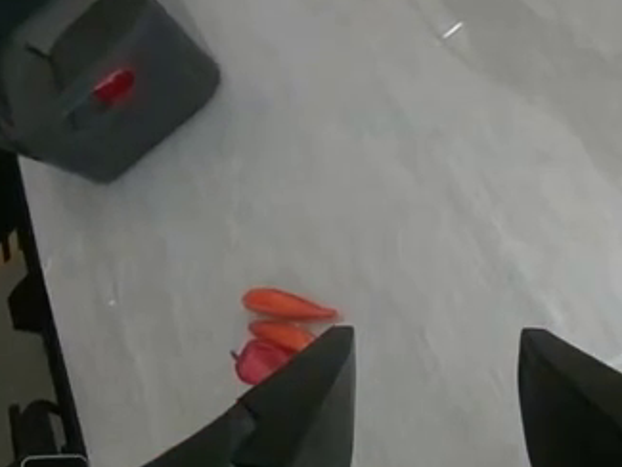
### What's the range from the camera to point (115,345)? Answer in a sentence.
It's about 415 mm away.

### What depth does the camera see point (111,395) at? Tell me briefly.
Roughly 403 mm from the viewpoint.

### Estimate depth: point (117,293). Tell me briefly.
Roughly 429 mm from the viewpoint.

### Say how far point (111,395) is from point (322,205). Answer in a sentence.
My estimate is 180 mm.

